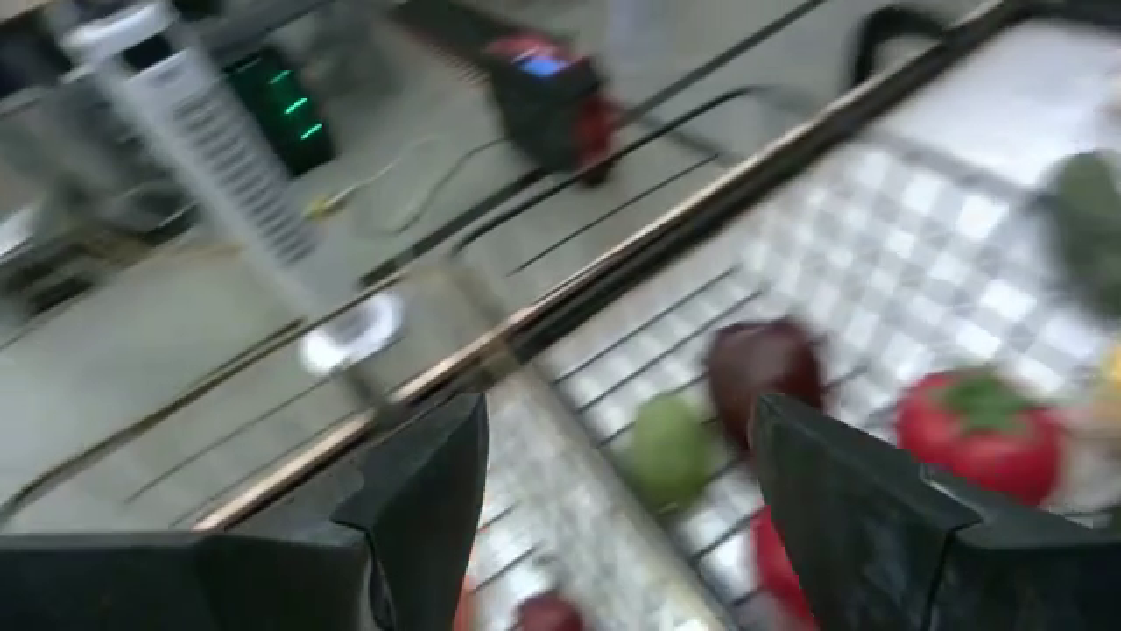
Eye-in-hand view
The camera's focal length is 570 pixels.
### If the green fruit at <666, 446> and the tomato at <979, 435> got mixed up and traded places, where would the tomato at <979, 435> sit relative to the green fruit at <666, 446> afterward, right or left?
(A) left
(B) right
(A)

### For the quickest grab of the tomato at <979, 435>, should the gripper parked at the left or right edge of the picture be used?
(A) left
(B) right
(B)

